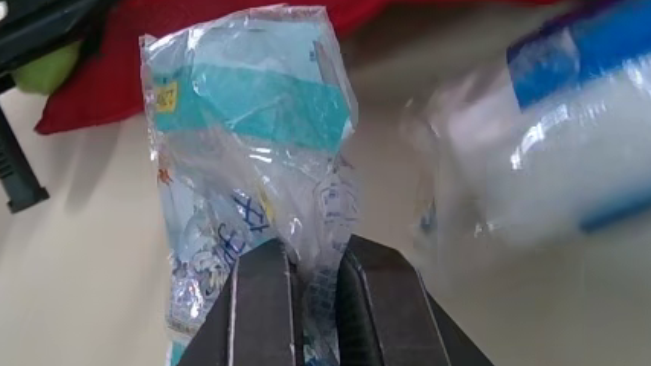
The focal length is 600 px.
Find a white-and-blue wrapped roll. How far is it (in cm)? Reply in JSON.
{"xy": [601, 139], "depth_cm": 9.7}
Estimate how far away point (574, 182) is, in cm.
10.0
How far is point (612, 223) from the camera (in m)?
0.103
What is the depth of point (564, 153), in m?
0.100
